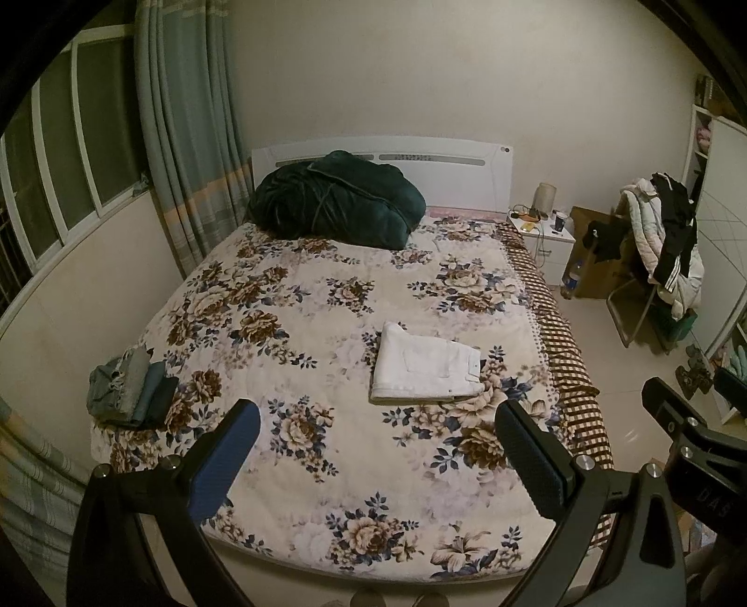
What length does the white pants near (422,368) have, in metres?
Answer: 0.290 metres
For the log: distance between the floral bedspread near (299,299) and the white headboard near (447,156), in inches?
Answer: 50.8 inches
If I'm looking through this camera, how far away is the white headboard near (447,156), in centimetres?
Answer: 153.7 centimetres
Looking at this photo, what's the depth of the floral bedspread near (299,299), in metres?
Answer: 1.028 metres
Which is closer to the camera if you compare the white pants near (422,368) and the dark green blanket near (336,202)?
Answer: the white pants
